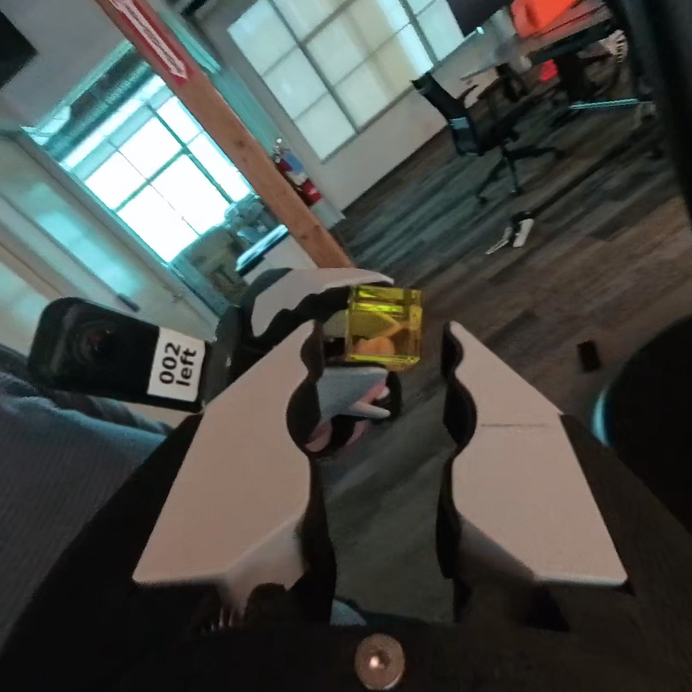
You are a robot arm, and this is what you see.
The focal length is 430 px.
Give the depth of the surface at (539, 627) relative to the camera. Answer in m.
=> The surface at (539, 627) sits about 0.06 m away.
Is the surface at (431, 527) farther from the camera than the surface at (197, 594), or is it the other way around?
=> The farther one is the surface at (431, 527).
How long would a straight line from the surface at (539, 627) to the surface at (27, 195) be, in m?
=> Looks like 3.72 m.
